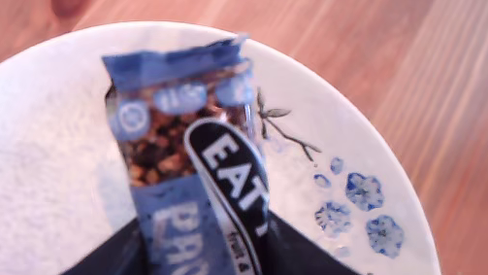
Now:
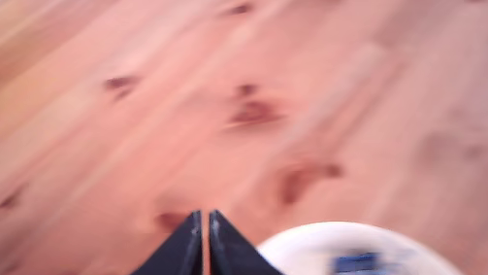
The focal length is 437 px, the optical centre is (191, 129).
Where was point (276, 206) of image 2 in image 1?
[46, 24]
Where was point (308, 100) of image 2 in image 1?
out of view
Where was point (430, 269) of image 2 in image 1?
[293, 86]
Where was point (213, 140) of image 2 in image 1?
out of view
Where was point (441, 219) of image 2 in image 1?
[320, 11]
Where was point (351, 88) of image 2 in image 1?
out of view
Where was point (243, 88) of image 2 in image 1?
out of view
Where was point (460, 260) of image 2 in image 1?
[347, 72]
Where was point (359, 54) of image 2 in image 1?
out of view
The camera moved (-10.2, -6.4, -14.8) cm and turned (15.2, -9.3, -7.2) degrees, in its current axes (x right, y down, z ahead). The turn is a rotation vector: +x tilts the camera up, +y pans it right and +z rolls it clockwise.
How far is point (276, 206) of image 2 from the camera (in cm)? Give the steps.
Same point in image 1: (46, 24)
Lens distortion: small
Corrected for the turn = (46, 24) rotated by (-15.2, 9.3, 7.2) degrees = (131, 132)
Parallax in x = 131 - 276 = -145 px
Pixels from centre = 131 - 191 = -60 px
Depth = (focal length · move right - pixels from centre · move ahead) / parallax = (437 · (-10.2) - (-60) · (-14.8)) / (-145) = (-4457.4 - 888) / (-145) = -5345.4 / (-145) = 36.9 cm
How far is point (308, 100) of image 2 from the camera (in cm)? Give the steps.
Same point in image 1: out of view, so can't triangulate
Depth by eye ≈ 42.3 cm
